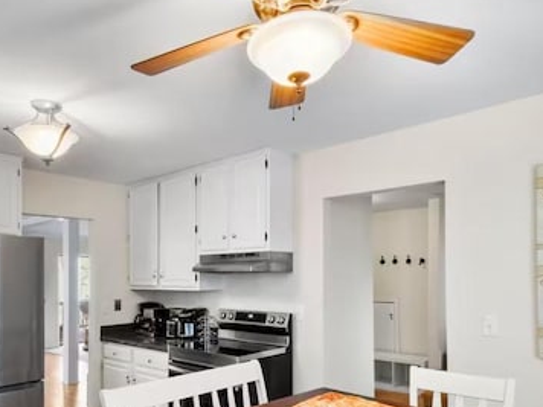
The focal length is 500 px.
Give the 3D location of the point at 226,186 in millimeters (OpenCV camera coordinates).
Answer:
(-362, -131, 3896)

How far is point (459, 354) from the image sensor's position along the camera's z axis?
2.92m

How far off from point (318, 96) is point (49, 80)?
1299mm

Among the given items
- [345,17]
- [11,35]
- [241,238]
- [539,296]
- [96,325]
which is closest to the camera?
[345,17]

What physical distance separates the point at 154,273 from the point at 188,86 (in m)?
2.51

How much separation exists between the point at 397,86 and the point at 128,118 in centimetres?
143

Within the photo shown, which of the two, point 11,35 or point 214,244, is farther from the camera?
point 214,244

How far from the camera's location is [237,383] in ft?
7.11

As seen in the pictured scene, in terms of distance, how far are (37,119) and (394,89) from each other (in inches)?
72.7

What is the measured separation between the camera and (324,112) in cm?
283

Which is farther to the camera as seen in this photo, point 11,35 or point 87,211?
point 87,211

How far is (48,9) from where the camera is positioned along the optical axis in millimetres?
1591

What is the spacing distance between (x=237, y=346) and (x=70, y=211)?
1.92 metres

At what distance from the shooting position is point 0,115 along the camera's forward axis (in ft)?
8.50

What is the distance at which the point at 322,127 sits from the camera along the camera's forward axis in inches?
123

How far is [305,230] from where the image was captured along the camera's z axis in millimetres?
3747

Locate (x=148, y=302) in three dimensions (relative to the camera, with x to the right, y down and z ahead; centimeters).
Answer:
(-122, 98, 484)

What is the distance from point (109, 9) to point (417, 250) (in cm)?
506

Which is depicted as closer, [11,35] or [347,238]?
[11,35]

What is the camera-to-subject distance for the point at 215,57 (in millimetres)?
2024

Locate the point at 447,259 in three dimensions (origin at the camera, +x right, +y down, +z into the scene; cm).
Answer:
(99, 32, 301)

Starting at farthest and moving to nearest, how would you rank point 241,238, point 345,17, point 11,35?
point 241,238 > point 11,35 > point 345,17

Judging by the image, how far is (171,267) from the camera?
430cm
